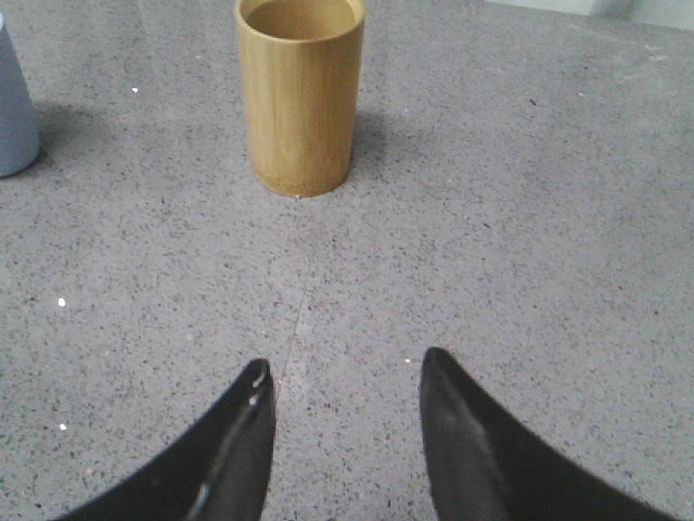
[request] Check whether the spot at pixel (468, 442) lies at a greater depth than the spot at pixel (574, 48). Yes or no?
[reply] no
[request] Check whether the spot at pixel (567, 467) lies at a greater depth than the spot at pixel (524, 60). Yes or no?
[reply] no
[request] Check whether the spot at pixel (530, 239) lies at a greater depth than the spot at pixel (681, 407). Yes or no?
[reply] yes
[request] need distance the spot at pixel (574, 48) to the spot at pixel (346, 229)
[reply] approximately 0.368 m
